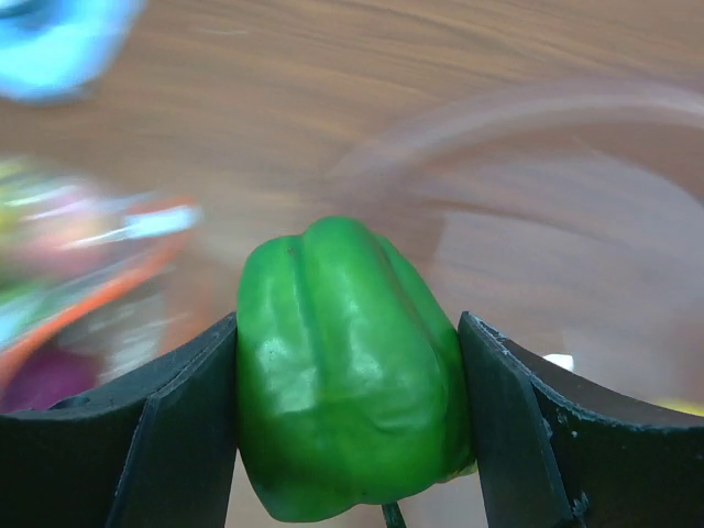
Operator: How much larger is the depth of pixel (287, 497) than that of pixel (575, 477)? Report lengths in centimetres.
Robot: Estimated 4.3 cm.
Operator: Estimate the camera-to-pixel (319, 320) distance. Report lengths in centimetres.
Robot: 11.9 cm or so.
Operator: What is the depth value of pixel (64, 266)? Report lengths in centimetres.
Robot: About 36.4 cm.
